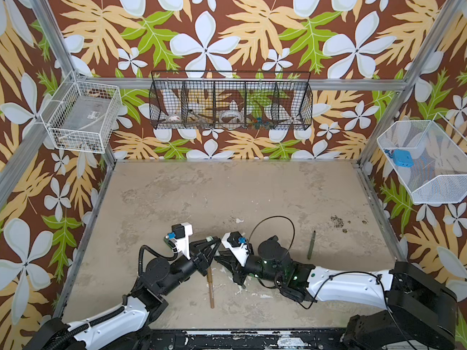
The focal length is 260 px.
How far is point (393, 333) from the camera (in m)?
0.536
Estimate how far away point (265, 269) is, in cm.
64.3
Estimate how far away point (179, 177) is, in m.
1.167
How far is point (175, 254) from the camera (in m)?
0.691
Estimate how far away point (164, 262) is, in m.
0.617
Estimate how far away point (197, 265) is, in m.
0.672
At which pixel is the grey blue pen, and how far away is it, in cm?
(309, 252), 94.2 cm
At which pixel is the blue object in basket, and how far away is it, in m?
(401, 158), 0.867 m
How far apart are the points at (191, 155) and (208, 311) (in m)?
0.699
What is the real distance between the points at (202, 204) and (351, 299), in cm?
66.2
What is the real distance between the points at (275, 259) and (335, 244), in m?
0.465
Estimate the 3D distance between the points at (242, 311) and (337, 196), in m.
0.618
